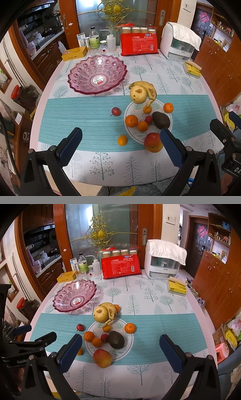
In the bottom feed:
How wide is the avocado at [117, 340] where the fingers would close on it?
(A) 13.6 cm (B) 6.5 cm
(B)
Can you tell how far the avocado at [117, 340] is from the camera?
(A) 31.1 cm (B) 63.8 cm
(A)
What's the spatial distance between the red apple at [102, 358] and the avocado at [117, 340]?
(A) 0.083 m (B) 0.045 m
(A)
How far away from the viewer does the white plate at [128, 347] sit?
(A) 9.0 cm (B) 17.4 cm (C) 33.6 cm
(C)
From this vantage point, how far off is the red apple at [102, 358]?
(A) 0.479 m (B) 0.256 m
(B)
